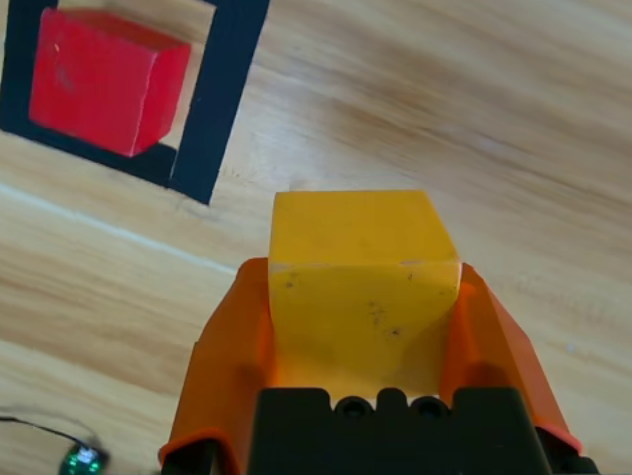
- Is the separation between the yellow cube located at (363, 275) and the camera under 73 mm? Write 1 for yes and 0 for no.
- 0
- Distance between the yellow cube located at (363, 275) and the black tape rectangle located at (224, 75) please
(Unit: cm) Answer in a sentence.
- Going straight from the yellow cube located at (363, 275) to the black tape rectangle located at (224, 75) covers 14 cm.
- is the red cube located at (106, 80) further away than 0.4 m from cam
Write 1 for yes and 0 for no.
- 0
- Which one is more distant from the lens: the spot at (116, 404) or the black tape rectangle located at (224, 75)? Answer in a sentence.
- Of the spot at (116, 404) and the black tape rectangle located at (224, 75), the one sitting further away is the spot at (116, 404).
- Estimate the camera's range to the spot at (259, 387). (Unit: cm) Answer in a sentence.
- From the lens, the spot at (259, 387) is about 10 cm away.
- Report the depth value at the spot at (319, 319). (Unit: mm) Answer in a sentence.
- The spot at (319, 319) is at a depth of 119 mm.
